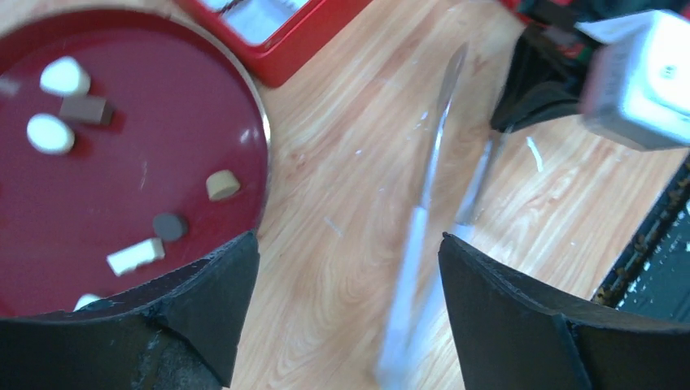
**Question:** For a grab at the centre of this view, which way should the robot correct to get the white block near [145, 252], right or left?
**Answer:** left

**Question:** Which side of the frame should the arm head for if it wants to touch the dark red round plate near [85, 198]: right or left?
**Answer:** left

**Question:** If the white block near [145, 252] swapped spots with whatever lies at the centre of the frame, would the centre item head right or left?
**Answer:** left

